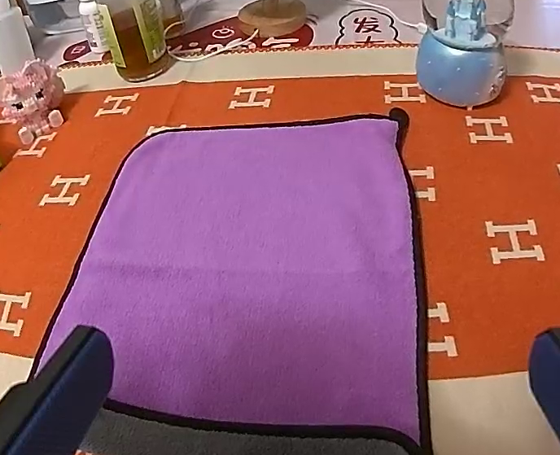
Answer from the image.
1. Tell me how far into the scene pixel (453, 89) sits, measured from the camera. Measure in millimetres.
roughly 483 mm
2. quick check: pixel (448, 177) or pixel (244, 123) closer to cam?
pixel (448, 177)
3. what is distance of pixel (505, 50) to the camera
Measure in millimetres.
roughly 573 mm
